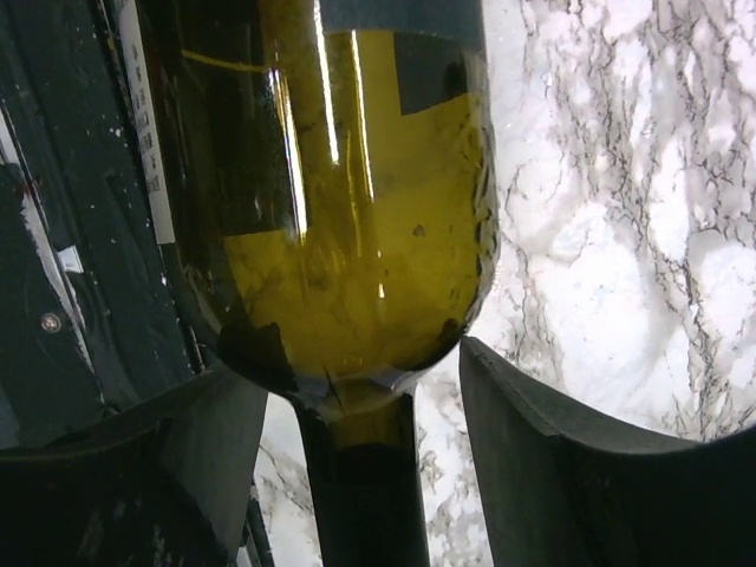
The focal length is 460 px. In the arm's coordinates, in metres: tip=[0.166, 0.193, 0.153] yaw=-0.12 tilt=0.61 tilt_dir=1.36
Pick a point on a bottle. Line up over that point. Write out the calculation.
Bottle: at (315, 144)
Spot straight below the gripper: (363, 347)
Gap right in the picture ≈ -0.006 m
Gap up in the picture ≈ 0.061 m
Picture right, in the arm's axes = (cos(yaw), sin(yaw)) = (cos(-0.12), sin(-0.12)) = (0.993, -0.120)
Picture up, in the arm's axes = (-sin(yaw), cos(yaw)) = (0.120, 0.993)
Move = gap right × picture right + gap up × picture up = -0.006 × (0.993, -0.120) + 0.061 × (0.120, 0.993) = (0.001, 0.061) m
Target = tip + move = (0.166, 0.193) + (0.001, 0.061) = (0.167, 0.254) m
Distance to move = √(0.001² + 0.061²) = 0.061 m
Already lined up (within 0.02 m)? 0.061 ≥ 0.02, so no
